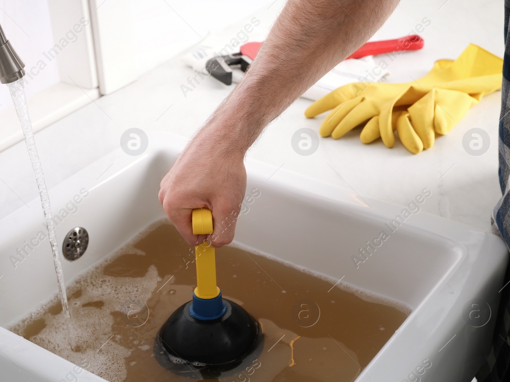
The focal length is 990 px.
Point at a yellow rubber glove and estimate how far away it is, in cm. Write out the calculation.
Pixel: (397, 96)
Endpoints: (321, 125), (501, 65)
Span in the image = sqrt((501 - 321)**2 + (125 - 65)**2) = 190 px
Real span ~ 26.0 cm
Depth = focal length * real span / span in the image = 990 * 26.0 / 190 = 135.5 cm
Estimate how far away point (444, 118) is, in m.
1.31
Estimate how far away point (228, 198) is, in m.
1.00
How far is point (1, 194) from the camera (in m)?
1.20
